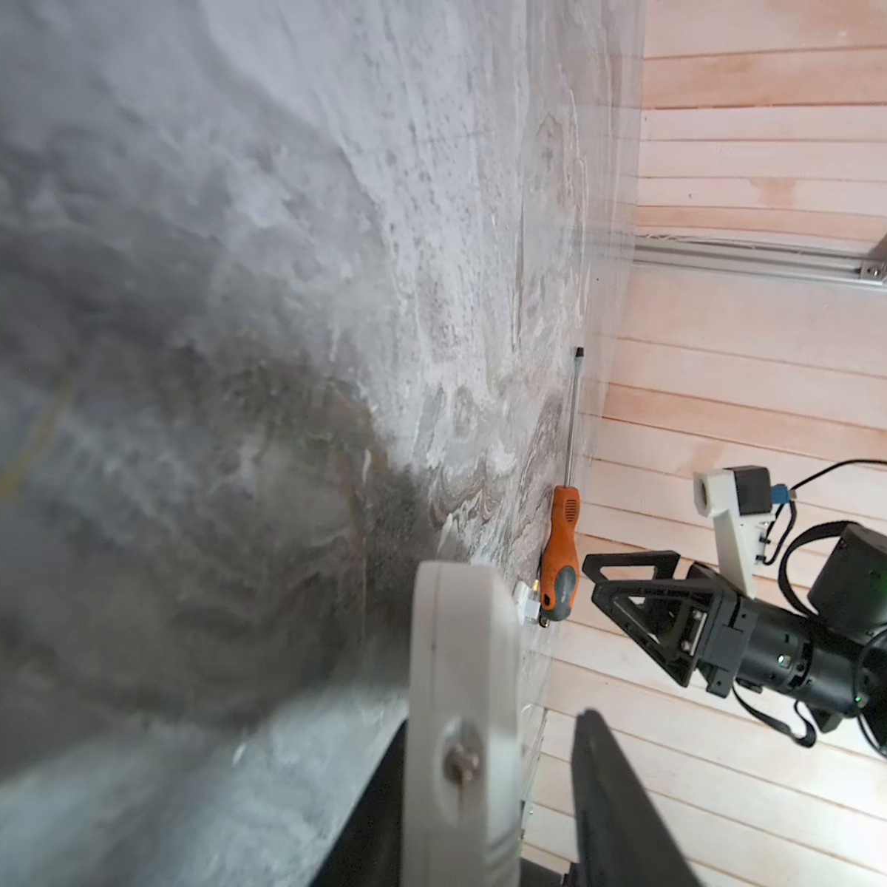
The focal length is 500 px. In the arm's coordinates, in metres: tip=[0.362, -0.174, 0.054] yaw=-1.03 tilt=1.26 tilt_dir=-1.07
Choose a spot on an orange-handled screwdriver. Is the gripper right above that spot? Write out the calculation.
Orange-handled screwdriver: at (562, 559)
Spot straight below the gripper: (313, 688)
Offset right in the picture ≈ 0.247 m
Offset up in the picture ≈ -0.159 m, ignoring height (the point only appears above the landing spot because of the viewpoint)
Picture right, in the arm's axes = (cos(yaw), sin(yaw)) = (cos(-1.03), sin(-1.03)) = (0.515, -0.857)
Picture up, in the arm's axes = (-sin(yaw), cos(yaw)) = (0.857, 0.515)
Move = offset right × picture right + offset up × picture up = 0.247 × (0.515, -0.857) + (-0.159) × (0.857, 0.515) = (-0.009, -0.294) m
Goal = tip + move = (0.362, -0.174) + (-0.009, -0.294) = (0.353, -0.468) m
Distance to move = √((-0.009)² + (-0.294)²) = 0.294 m
Lined up (within 0.02 m)? 0.294 ≥ 0.02, so no
